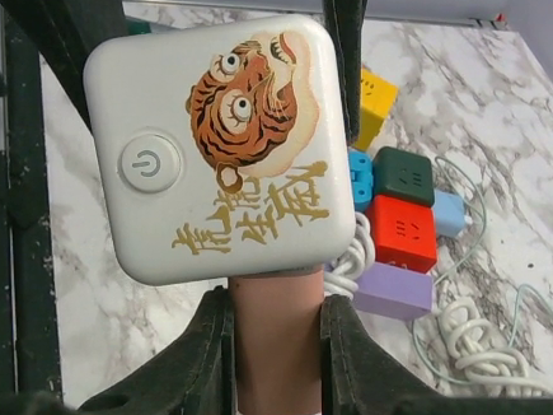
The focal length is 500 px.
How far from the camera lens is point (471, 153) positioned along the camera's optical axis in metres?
0.612

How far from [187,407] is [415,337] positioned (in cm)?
41.4

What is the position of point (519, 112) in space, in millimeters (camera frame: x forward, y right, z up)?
(687, 340, 133)

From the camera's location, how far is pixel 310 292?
12.7cm

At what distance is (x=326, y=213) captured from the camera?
0.112 meters

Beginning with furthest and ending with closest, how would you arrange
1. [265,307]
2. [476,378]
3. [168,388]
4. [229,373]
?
[476,378] > [265,307] > [229,373] > [168,388]

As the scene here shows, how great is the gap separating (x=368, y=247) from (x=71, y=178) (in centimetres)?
26.9

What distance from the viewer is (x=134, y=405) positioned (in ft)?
0.232

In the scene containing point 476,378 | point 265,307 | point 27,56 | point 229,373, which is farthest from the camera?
point 27,56

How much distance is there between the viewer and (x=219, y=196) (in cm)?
11.2

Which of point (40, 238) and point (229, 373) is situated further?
point (40, 238)

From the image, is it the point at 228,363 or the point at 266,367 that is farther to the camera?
the point at 266,367

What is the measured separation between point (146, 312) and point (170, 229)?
1.028 feet

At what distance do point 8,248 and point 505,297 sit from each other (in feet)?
1.533

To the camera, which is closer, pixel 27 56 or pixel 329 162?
pixel 329 162

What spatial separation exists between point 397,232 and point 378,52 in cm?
33.7

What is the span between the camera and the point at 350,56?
0.128 metres

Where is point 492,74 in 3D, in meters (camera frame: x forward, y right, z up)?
(0.723, 0.316, 0.194)

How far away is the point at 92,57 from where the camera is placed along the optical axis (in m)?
0.113

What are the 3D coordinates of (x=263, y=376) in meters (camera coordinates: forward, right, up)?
(0.130, -0.003, -0.045)

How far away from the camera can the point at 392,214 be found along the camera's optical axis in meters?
0.446

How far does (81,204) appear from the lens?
1.463ft

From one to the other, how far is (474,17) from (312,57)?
0.861m
